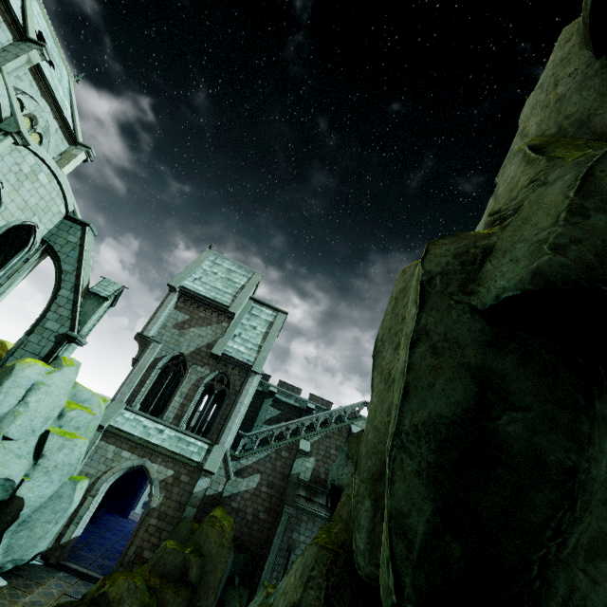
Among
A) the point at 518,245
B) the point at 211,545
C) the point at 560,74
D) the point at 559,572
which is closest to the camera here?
the point at 559,572

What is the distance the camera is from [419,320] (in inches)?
158

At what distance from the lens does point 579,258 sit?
113 inches

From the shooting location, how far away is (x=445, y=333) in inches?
145

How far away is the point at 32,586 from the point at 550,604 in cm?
1963

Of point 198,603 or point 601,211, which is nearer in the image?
point 601,211

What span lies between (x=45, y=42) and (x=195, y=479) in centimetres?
3006

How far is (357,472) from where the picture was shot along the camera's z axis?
16.0 ft

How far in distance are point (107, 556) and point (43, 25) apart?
32473 mm

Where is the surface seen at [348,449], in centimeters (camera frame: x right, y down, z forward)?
(114, 367, 765)

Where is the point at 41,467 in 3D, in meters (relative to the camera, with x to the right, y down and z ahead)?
(-11.33, 7.07, 13.12)

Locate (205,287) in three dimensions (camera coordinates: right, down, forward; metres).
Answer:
(-7.63, -1.22, 23.58)

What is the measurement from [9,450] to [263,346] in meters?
14.1

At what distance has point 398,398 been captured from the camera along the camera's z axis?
365cm

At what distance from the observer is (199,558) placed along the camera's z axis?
45.5 ft

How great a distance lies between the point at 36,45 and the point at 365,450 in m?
23.0

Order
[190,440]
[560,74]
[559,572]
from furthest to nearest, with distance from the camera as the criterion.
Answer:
1. [190,440]
2. [560,74]
3. [559,572]

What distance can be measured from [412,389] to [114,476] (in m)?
19.8

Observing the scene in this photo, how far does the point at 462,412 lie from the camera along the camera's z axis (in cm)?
317

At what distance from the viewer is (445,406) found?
10.7 feet

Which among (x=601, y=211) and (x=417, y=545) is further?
(x=601, y=211)

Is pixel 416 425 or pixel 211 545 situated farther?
pixel 211 545

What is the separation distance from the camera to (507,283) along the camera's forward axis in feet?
10.8
